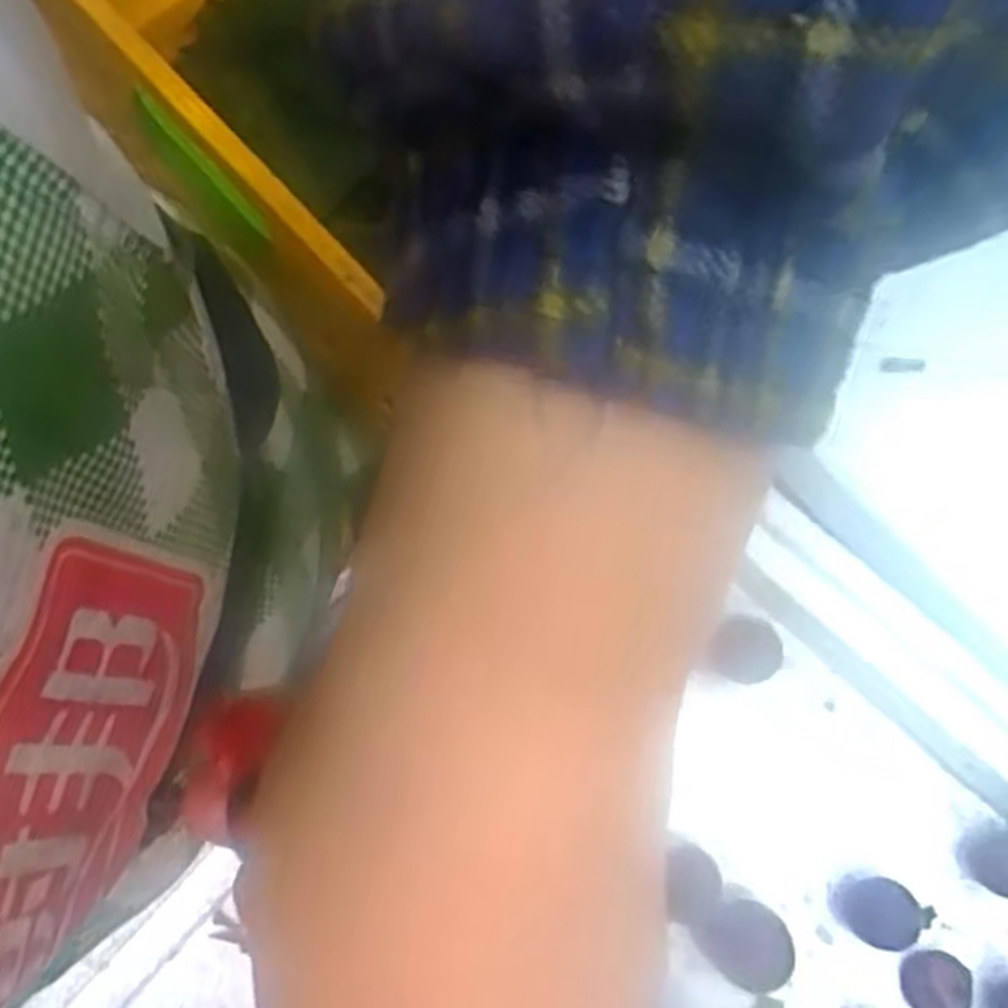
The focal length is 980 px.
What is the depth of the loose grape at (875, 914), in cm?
34.7
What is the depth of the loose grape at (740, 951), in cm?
34.3
